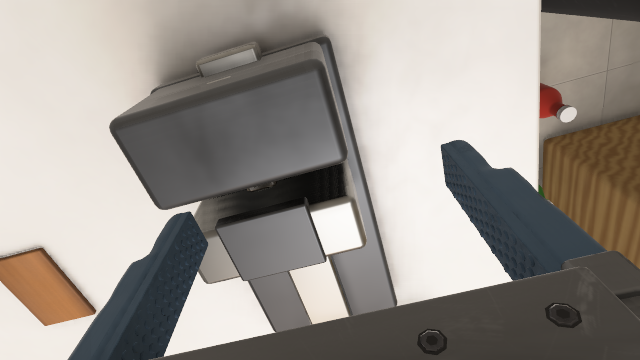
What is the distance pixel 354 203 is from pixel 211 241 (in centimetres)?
8.8

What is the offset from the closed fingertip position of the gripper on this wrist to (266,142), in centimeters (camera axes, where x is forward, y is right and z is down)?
(2.8, -2.6, -2.7)

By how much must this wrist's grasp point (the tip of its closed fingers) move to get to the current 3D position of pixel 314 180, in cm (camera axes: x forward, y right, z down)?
(7.2, -0.2, -0.7)

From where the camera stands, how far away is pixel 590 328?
5.2 centimetres

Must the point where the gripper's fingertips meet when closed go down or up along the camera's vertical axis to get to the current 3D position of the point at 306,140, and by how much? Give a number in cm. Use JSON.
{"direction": "up", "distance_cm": 2.8}

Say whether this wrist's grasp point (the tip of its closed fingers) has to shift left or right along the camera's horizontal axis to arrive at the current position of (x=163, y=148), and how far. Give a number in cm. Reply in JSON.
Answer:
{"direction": "left", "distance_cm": 8.0}

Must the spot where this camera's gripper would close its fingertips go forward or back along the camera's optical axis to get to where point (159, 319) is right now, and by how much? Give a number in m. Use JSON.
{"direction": "back", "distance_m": 0.038}

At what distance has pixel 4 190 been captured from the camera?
0.978ft

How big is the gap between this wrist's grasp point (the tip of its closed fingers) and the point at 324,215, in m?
0.050

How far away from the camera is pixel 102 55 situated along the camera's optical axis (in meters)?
0.248

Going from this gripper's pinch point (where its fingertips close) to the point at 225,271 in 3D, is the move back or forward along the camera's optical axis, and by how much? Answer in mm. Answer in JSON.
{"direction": "forward", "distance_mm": 67}

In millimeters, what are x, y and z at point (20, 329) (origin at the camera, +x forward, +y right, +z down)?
(380, -324, 162)

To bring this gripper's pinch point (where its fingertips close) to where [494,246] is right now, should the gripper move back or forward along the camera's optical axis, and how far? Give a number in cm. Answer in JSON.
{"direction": "back", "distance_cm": 4.5}

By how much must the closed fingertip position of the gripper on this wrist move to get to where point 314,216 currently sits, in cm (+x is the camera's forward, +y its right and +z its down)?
(4.8, -0.2, 1.3)

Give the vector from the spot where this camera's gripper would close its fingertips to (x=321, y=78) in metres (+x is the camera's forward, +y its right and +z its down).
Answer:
(0.013, 0.002, -0.056)

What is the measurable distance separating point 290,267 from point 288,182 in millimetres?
56

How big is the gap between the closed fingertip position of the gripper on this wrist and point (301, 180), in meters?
0.079

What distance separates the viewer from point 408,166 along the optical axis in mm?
296

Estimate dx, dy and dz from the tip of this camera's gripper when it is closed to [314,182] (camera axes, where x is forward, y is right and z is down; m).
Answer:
(0.070, -0.002, -0.006)

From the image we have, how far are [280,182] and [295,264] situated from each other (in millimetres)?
56
